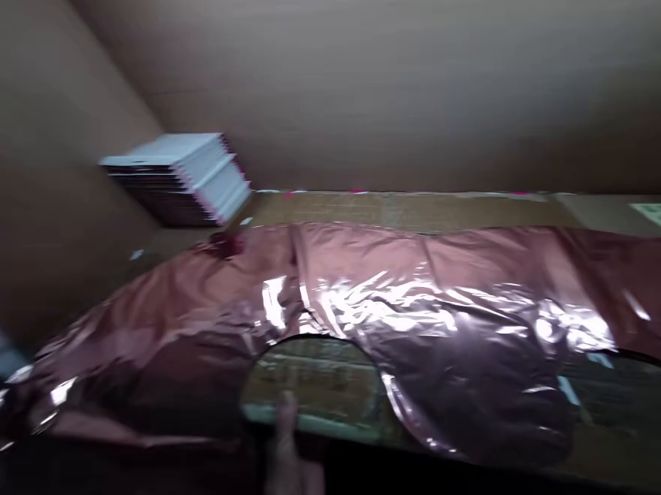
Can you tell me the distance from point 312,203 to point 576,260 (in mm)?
519

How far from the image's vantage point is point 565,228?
0.443 m

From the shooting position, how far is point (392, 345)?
1.005 feet

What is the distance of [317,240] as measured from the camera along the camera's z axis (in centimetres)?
46.9

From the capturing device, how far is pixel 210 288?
1.324ft

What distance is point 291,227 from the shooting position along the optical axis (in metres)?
0.509

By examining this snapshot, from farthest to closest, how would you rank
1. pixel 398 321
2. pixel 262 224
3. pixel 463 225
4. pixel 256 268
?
pixel 262 224
pixel 463 225
pixel 256 268
pixel 398 321

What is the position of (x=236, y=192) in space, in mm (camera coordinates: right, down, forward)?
(-229, -180, 581)

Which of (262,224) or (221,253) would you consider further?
(262,224)

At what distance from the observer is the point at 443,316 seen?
0.331 metres

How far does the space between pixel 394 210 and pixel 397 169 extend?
0.198m

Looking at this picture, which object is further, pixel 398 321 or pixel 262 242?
pixel 262 242

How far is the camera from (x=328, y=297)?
36.7 centimetres

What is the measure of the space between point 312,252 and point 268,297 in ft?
0.429

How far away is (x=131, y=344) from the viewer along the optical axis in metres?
0.340

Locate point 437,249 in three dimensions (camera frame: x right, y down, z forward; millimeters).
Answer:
(192, 4, 426)

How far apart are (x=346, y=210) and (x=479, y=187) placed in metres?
0.405

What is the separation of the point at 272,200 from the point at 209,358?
0.467m

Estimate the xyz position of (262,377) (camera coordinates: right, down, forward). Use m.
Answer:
(-0.083, 0.213, 0.297)

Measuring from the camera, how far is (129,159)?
0.419 m

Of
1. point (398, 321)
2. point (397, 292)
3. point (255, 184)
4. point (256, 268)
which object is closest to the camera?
point (398, 321)

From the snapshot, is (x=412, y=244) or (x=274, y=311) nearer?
(x=274, y=311)

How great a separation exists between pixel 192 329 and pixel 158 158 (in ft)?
1.268
